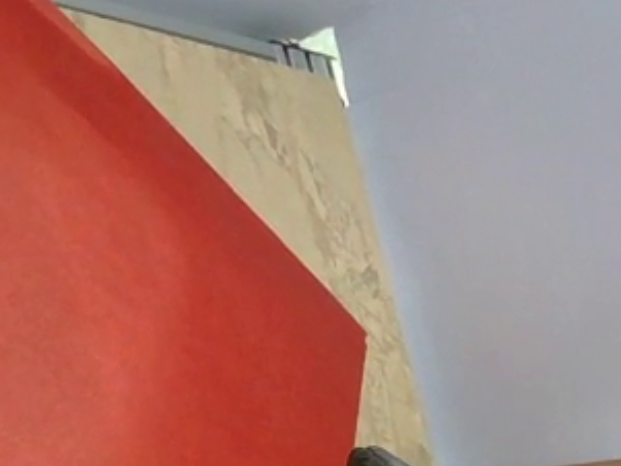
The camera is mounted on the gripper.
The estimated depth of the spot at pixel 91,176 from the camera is 0.293 meters.
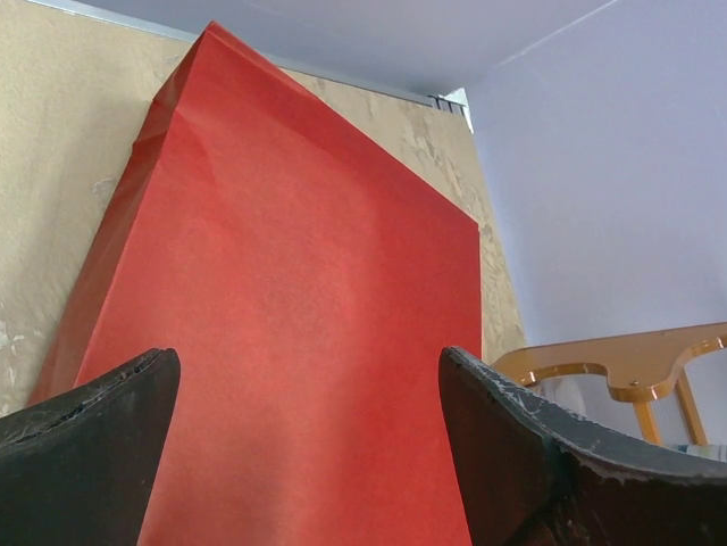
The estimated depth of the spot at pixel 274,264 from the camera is 0.230 meters.
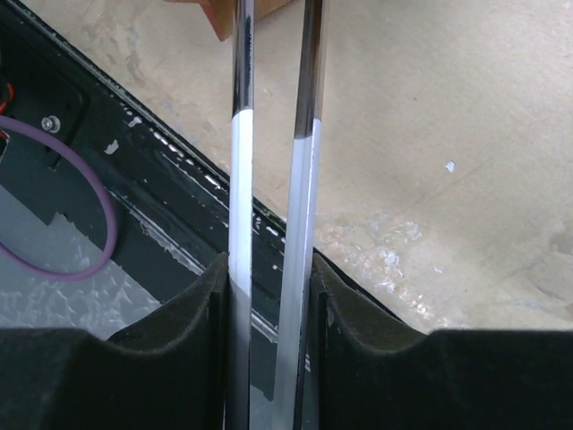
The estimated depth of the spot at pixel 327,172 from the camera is 0.258 meters.
